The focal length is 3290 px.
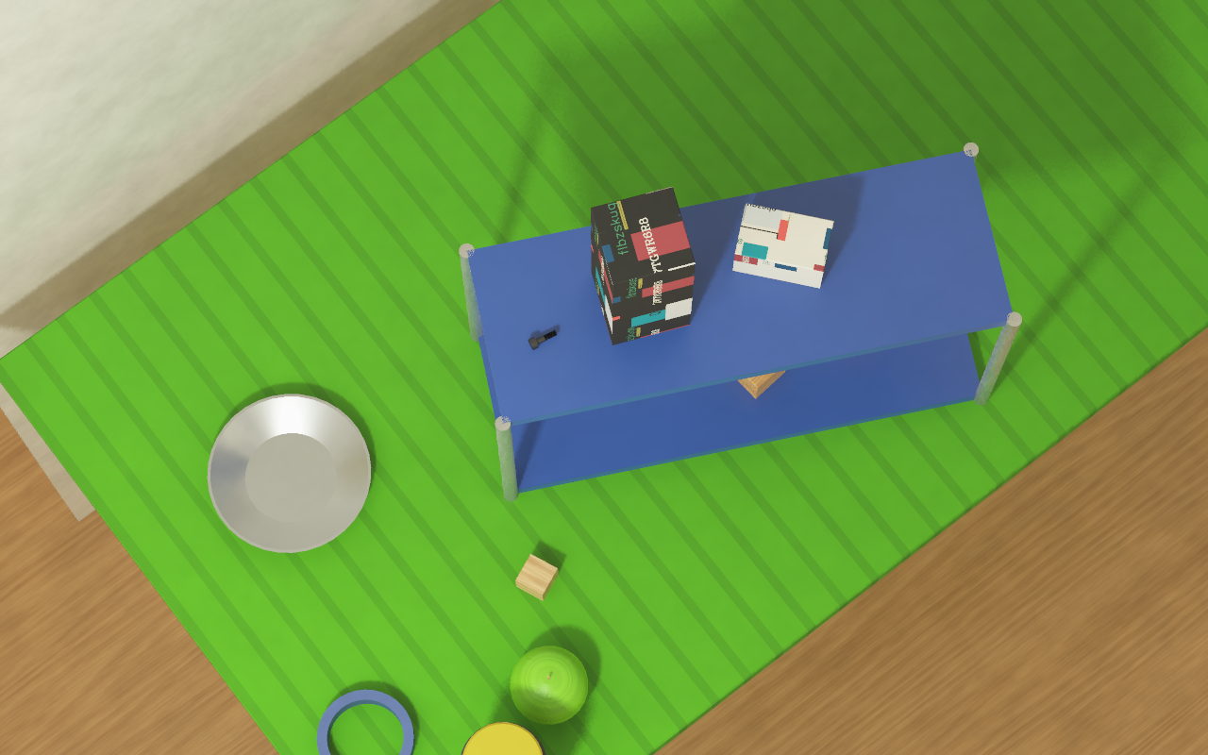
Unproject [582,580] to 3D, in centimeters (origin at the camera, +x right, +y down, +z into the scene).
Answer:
(-2.1, 20.6, 332.7)

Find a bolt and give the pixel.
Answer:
(541, 340)

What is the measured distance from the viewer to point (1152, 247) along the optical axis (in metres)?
3.422

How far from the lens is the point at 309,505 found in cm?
334.3

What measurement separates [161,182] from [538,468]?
52.8cm

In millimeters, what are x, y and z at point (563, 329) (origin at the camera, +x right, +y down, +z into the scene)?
(-38, -45, 3099)

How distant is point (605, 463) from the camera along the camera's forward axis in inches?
131.59

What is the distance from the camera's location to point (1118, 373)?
3.385 m

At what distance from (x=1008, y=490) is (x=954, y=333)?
1241mm

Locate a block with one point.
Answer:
(536, 577)

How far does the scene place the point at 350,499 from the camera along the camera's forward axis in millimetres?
3333

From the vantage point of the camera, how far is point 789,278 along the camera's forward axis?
310.1cm

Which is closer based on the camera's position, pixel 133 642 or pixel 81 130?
pixel 81 130

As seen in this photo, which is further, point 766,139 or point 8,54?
point 766,139

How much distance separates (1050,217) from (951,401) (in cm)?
23.1

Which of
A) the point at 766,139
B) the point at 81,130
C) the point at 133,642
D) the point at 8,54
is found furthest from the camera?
the point at 133,642

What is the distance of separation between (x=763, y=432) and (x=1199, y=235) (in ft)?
1.662

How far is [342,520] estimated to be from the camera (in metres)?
3.324

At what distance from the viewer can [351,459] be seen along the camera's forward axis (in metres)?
3.347
